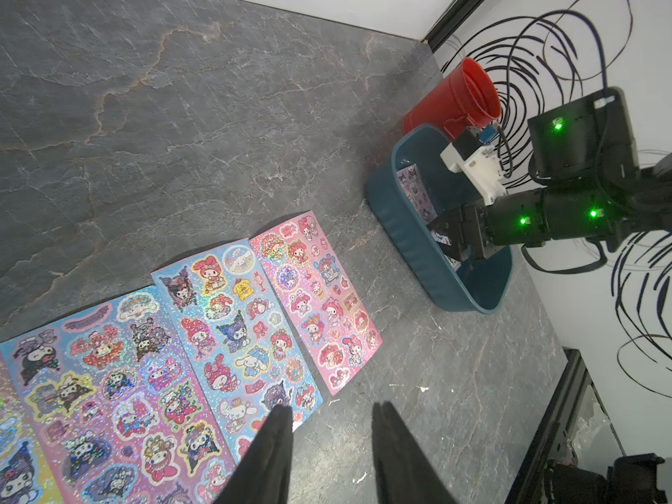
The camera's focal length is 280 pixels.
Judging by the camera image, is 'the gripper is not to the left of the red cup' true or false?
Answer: false
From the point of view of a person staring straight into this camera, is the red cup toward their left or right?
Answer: left
